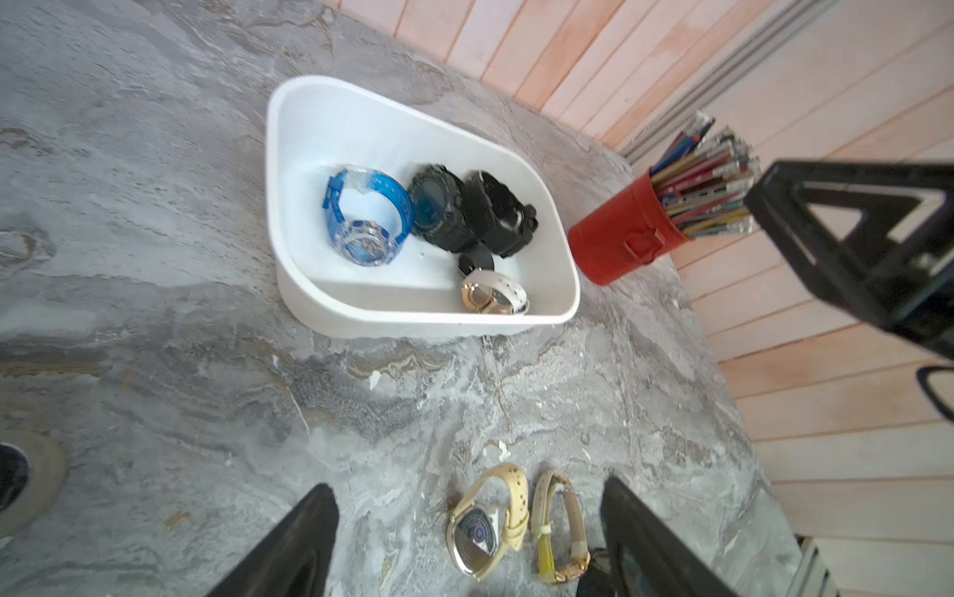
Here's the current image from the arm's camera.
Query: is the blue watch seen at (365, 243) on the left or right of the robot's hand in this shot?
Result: left
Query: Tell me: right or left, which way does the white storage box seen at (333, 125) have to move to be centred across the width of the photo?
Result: right
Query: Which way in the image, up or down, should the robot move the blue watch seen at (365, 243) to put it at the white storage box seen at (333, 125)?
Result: up
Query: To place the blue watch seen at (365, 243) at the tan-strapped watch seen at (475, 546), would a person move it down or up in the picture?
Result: down
